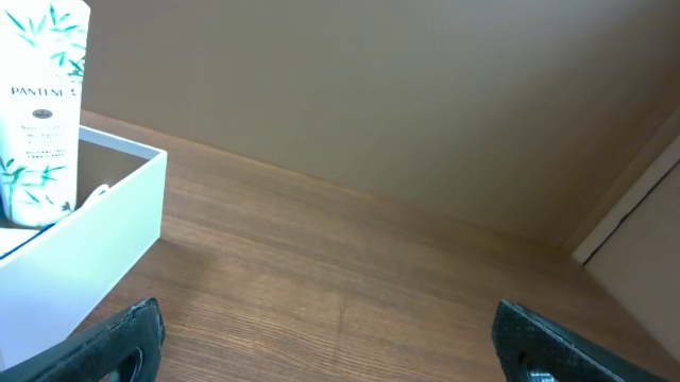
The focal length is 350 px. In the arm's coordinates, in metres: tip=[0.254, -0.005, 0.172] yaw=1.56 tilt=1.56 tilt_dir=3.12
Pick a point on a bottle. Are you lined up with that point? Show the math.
Bottle: at (44, 24)
Going straight down, the gripper lands: below the picture
Offset right in the picture ≈ -0.224 m
Offset up in the picture ≈ 0.203 m
Picture right, in the arm's axes = (cos(yaw), sin(yaw)) = (cos(1.56), sin(1.56)) = (0.011, 1.000)
Picture up, in the arm's axes = (-sin(yaw), cos(yaw)) = (-1.000, 0.011)
Move = offset right × picture right + offset up × picture up = -0.224 × (0.011, 1.000) + 0.203 × (-1.000, 0.011) = (-0.205, -0.222) m
New position = tip + move = (0.254, -0.005) + (-0.205, -0.222) = (0.049, -0.227) m
Length of the move = √((-0.205)² + (-0.222)²) = 0.302 m
Lined up (within 0.02 m)? 0.302 ≥ 0.02, so no
